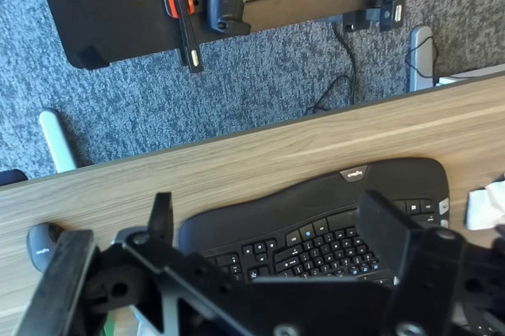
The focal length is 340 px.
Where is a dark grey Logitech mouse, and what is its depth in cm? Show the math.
Location: (44, 232)
Endpoints: (31, 262), (49, 223)
Span in pixels = √((49 - 31)² + (262 - 223)²) = 43 px
True span ≈ 6.7 cm
Distance from the camera = focal length × true span / span in pixels = 340 × 6.7 / 43 = 53.0 cm
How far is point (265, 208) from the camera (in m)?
0.564
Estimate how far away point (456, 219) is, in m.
0.639
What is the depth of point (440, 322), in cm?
7.0
